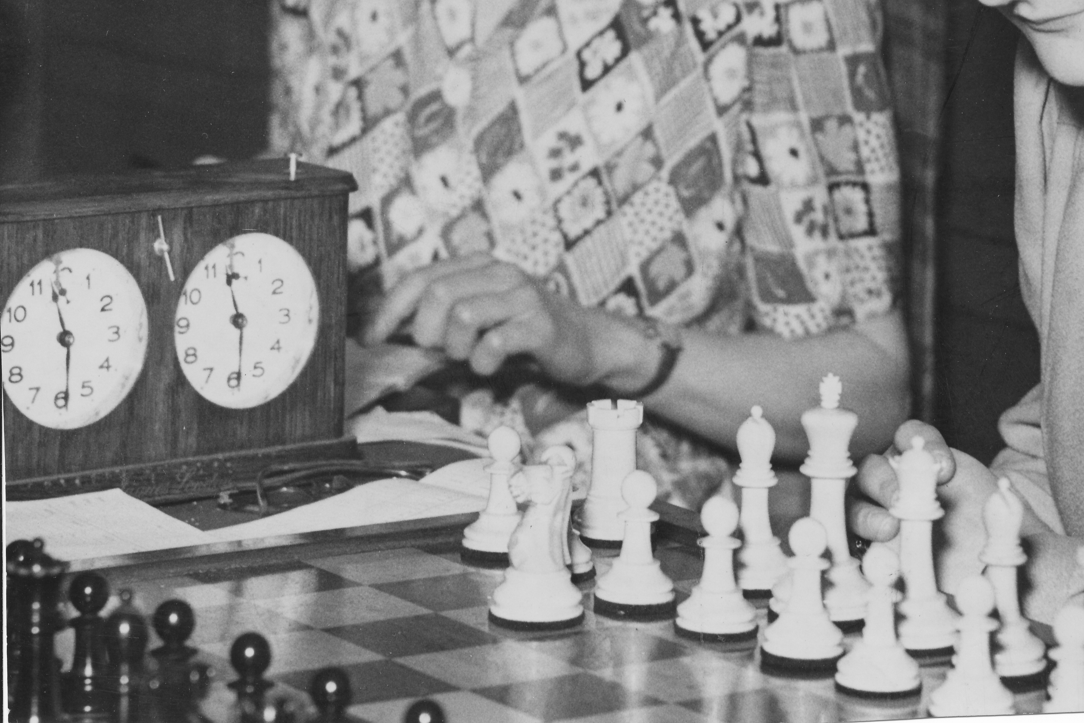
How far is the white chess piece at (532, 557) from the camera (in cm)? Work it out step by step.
Edges: (536, 465), (535, 630)
Physical size ≈ 6.1 cm
Size in the image = √((536 - 535)² + (630 - 465)²) = 165 px
Focal length ≈ 4190 px
Depth = focal length × physical size / size in the image = 4190 × 6.1 / 165 = 154.9 cm
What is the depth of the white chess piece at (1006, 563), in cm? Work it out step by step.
Edges: (1001, 477), (1024, 678)
Physical size ≈ 7.3 cm
Size in the image = √((1024 - 1001)² + (678 - 477)²) = 202 px
Depth = focal length × physical size / size in the image = 4190 × 7.3 / 202 = 151.4 cm
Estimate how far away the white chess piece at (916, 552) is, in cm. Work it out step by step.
Edges: (916, 436), (929, 651)
Physical size ≈ 7.9 cm
Size in the image = √((929 - 916)² + (651 - 436)²) = 215 px
Depth = focal length × physical size / size in the image = 4190 × 7.9 / 215 = 154.0 cm
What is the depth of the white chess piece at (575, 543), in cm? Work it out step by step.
Edges: (572, 489), (589, 579)
Physical size ≈ 3.5 cm
Size in the image = √((589 - 572)² + (579 - 489)²) = 92 px
Depth = focal length × physical size / size in the image = 4190 × 3.5 / 92 = 159.4 cm
